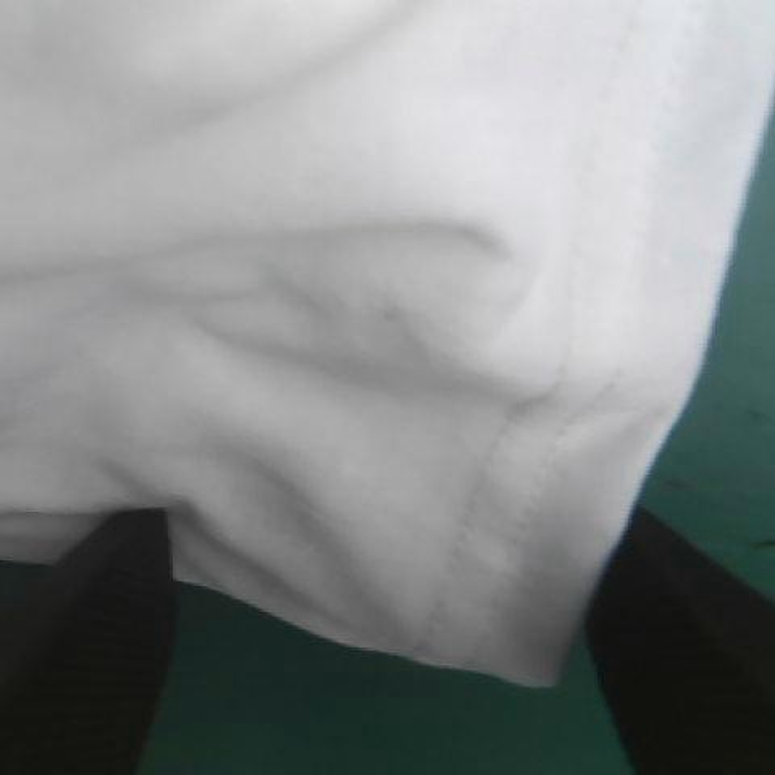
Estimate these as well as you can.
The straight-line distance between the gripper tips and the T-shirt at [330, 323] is 1.7 inches.
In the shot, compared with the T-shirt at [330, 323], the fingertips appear lower.
